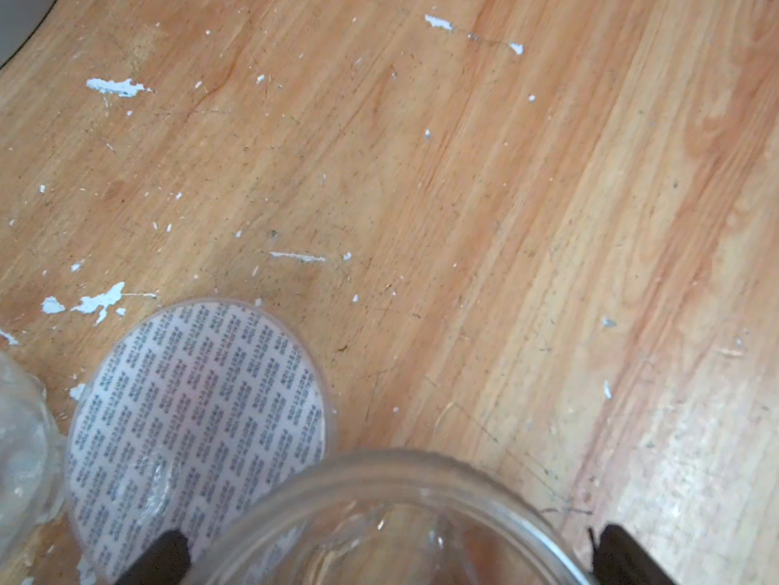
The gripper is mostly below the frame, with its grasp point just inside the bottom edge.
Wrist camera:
Measured at the fingertips, my distance to the white lid at (204, 418) is 81 millimeters.
